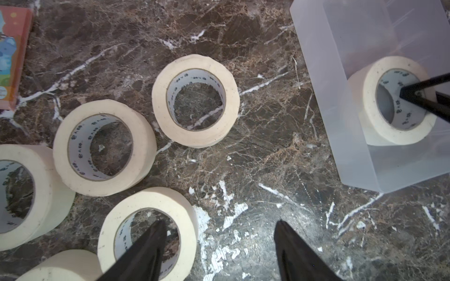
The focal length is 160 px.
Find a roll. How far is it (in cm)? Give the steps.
Position in the image: (194, 68)
Endpoints: (185, 56), (206, 146)
Apparent size = sqrt((206 - 185)^2 + (146 - 56)^2) = 92 px
Physical size ≈ 11.8 cm
Distance from the camera = focal length * physical size / apparent size = 160 * 11.8 / 92 = 20.5 cm
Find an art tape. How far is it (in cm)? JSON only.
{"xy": [54, 196], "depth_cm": 19.3}
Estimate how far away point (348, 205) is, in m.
0.240
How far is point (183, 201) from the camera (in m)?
0.213
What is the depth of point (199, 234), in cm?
22.6
